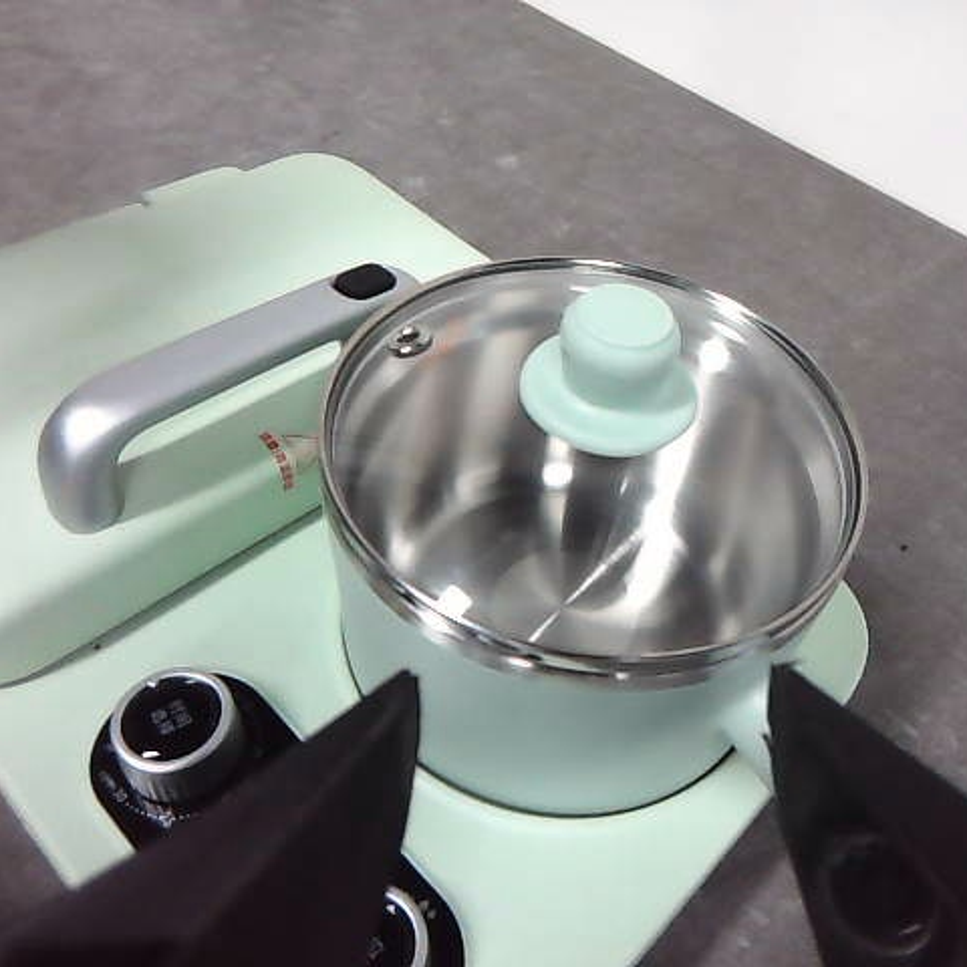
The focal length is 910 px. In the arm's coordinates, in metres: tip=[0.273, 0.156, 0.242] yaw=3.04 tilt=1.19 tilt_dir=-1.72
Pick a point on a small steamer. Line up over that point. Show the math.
Small steamer: at (557, 706)
Where the gripper would land: below the image
Gap right in the image ≈ 0.000 m
Gap up in the image ≈ 0.055 m
Image right, in the arm's axes = (cos(yaw), sin(yaw)) = (cos(3.04), sin(3.04)) = (-0.995, 0.101)
Image up, in the arm's axes = (-sin(yaw), cos(yaw)) = (-0.101, -0.995)
Move = gap right * image right + gap up * image up = 0.000 * (-0.995, 0.101) + 0.055 * (-0.101, -0.995) = (-0.006, -0.055) m
Target = tip + move = (0.273, 0.156) + (-0.006, -0.055) = (0.267, 0.101) m
Distance to move = sqrt((-0.006)^2 + (-0.055)^2) = 0.055 m
Lined up already (within 0.02 m)? 0.055 >= 0.02, so no
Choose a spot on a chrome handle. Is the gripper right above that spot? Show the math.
Chrome handle: at (174, 393)
Where the gripper would land: below the image
Gap right in the image ≈ -0.120 m
Gap up in the image ≈ 0.150 m
Image right, in the arm's axes = (cos(yaw), sin(yaw)) = (cos(3.04), sin(3.04)) = (-0.995, 0.101)
Image up, in the arm's axes = (-sin(yaw), cos(yaw)) = (-0.101, -0.995)
Move = gap right * image right + gap up * image up = -0.120 * (-0.995, 0.101) + 0.150 * (-0.101, -0.995) = (0.104, -0.161) m
Target = tip + move = (0.273, 0.156) + (0.104, -0.161) = (0.377, -0.005) m
Distance to move = sqrt(0.104^2 + (-0.161)^2) = 0.192 m
Lined up (within 0.02 m)? 0.192 >= 0.02, so no
